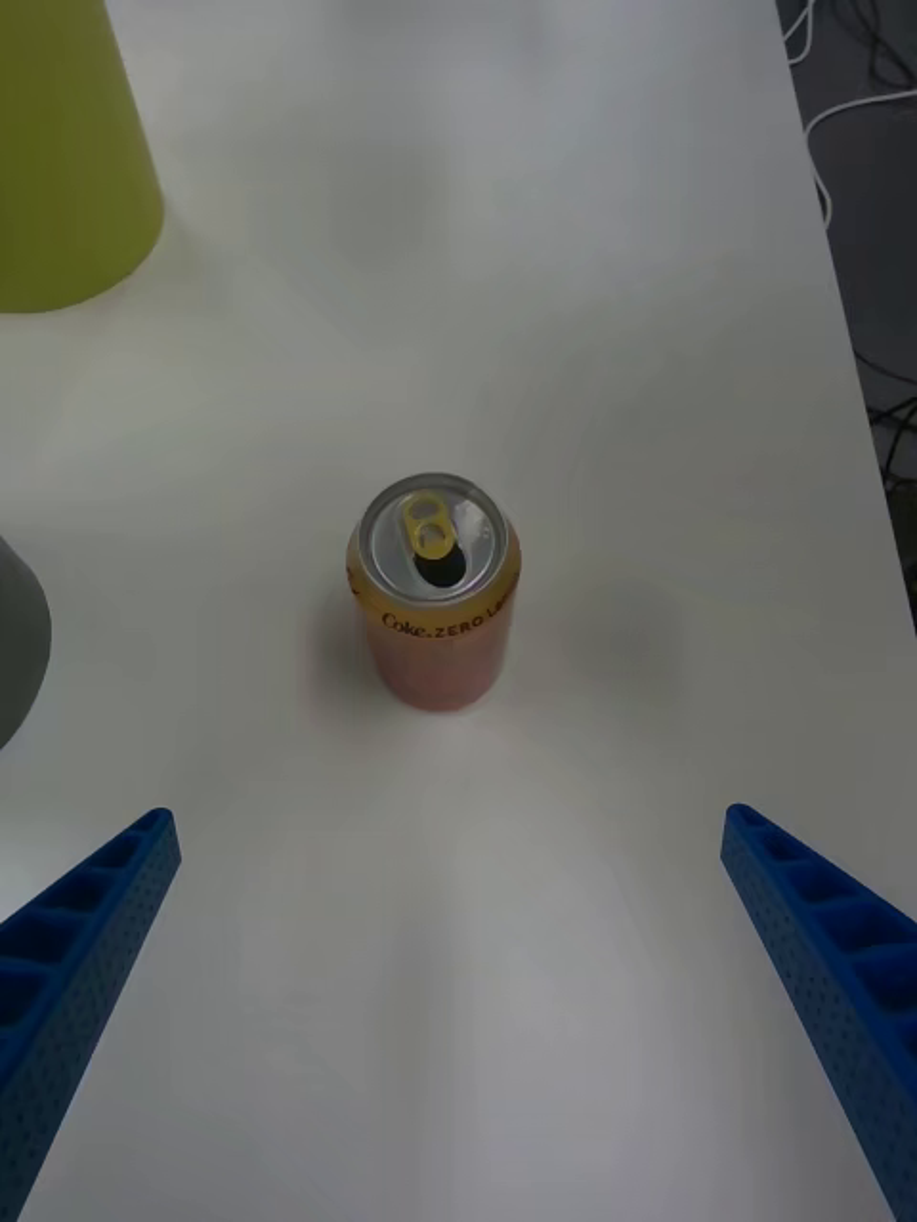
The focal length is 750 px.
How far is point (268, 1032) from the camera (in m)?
0.31
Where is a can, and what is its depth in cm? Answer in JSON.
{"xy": [434, 613], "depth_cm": 26.3}
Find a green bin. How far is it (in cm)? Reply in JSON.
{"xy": [69, 165], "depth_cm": 41.6}
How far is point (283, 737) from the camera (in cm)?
36.4
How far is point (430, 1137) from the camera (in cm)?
29.8
